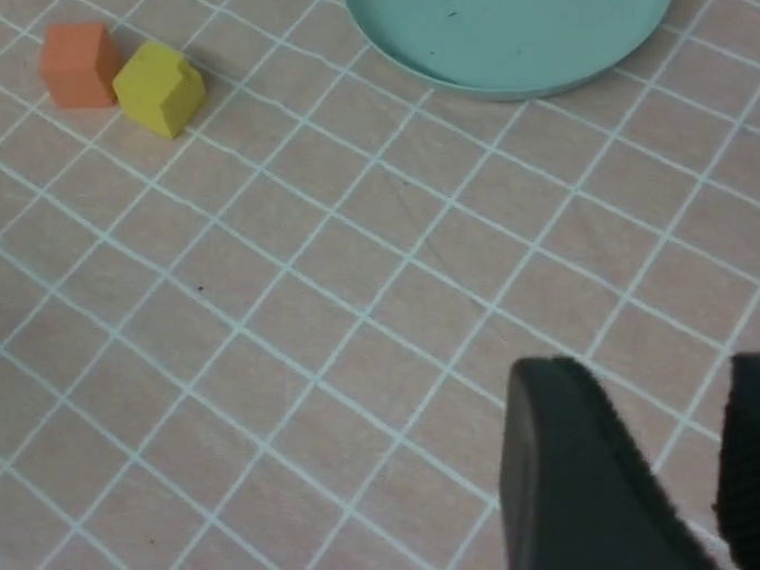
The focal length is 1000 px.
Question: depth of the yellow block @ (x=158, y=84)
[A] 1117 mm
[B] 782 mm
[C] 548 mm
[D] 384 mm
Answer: C

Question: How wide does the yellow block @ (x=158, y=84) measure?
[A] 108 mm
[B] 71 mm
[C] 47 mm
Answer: C

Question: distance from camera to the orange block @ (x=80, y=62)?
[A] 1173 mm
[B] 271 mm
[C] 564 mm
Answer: C

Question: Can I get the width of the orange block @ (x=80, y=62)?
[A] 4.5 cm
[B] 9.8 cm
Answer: A

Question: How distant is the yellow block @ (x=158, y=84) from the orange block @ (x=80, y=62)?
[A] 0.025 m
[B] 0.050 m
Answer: B

